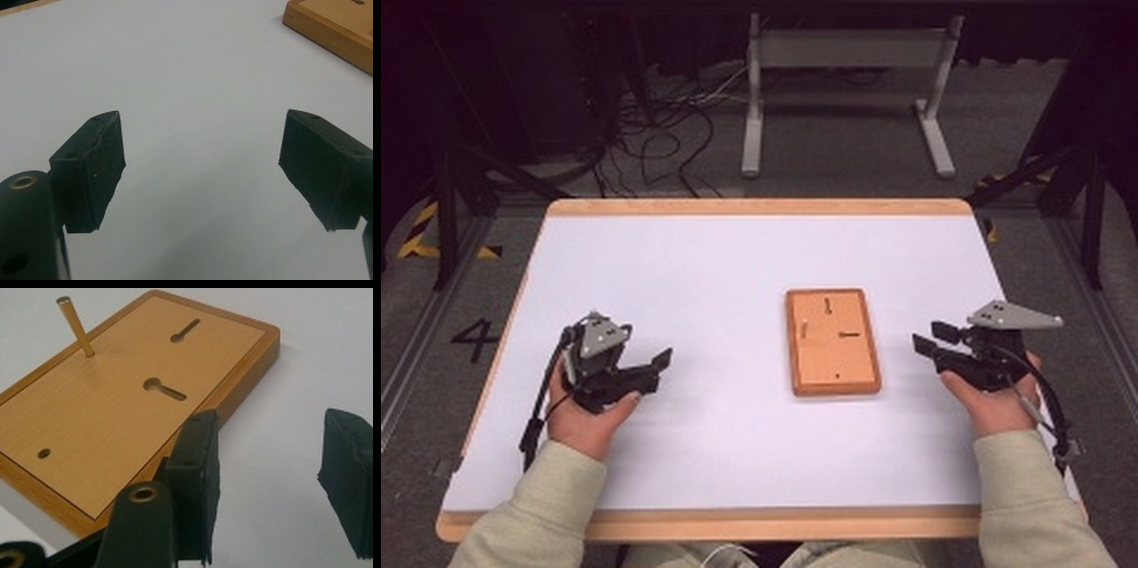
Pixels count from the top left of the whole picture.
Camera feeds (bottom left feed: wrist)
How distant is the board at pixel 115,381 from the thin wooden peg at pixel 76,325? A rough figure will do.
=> roughly 42 mm
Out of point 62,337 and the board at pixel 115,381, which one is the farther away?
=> point 62,337
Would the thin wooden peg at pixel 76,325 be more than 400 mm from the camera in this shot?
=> no
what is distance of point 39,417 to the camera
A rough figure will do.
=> roughly 204 mm
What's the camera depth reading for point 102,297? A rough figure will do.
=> roughly 320 mm
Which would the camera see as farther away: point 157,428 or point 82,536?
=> point 157,428
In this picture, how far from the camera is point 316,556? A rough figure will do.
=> roughly 151 mm
